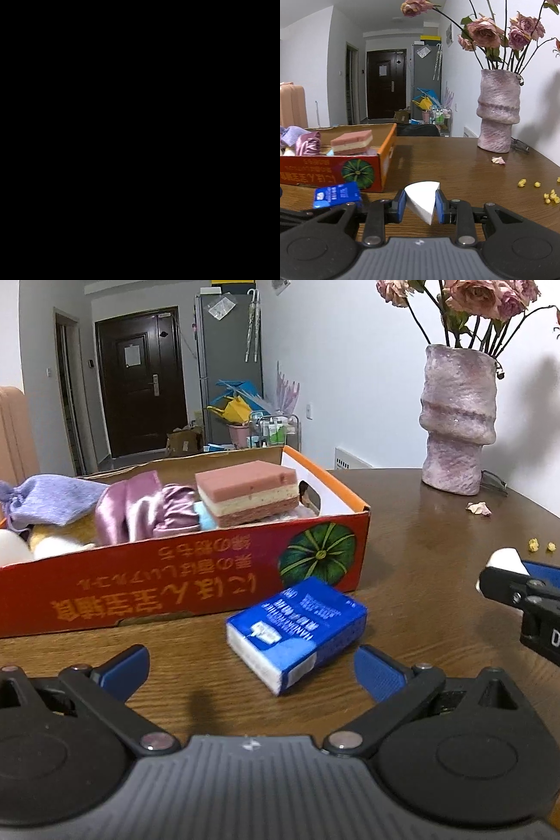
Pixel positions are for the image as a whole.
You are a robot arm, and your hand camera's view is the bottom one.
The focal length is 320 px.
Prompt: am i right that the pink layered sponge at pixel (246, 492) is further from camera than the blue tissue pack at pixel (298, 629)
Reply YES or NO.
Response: YES

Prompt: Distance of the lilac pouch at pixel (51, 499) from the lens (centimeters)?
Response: 22.5 cm

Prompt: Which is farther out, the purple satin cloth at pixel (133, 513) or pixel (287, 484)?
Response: Pixel (287, 484)

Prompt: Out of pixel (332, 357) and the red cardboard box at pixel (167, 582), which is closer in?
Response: The red cardboard box at pixel (167, 582)

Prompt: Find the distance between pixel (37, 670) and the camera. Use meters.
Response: 0.174 m

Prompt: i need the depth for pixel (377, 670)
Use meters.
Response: 0.119 m

